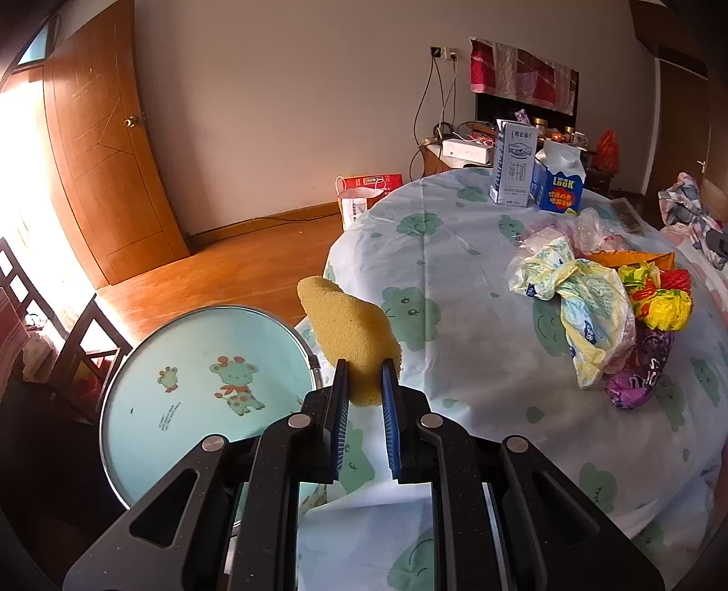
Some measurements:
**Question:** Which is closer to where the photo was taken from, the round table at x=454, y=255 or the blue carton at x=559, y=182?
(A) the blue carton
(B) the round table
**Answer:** (B)

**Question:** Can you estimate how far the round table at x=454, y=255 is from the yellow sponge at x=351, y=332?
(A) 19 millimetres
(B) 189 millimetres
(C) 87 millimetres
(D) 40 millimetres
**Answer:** (B)

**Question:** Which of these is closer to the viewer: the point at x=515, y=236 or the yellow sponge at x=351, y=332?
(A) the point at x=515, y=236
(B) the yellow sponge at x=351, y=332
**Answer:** (B)

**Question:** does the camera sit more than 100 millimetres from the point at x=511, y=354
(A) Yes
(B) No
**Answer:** (A)

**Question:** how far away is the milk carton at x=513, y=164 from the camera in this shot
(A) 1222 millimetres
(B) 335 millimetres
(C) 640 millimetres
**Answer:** (B)

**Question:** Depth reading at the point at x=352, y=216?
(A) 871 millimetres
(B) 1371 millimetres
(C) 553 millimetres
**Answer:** (B)

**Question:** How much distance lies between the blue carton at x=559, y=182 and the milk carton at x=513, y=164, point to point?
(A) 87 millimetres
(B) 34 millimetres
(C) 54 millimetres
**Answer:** (A)

